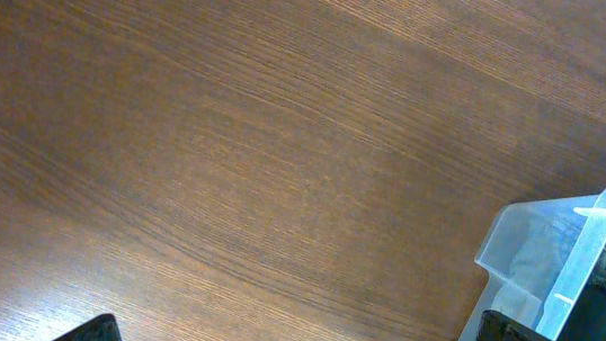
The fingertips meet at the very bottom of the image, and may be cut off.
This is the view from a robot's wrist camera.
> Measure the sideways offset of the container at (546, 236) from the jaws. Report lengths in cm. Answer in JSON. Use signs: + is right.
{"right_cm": 19.3}
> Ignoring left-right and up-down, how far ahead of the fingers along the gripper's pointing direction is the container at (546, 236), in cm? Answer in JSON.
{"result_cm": 17.4}
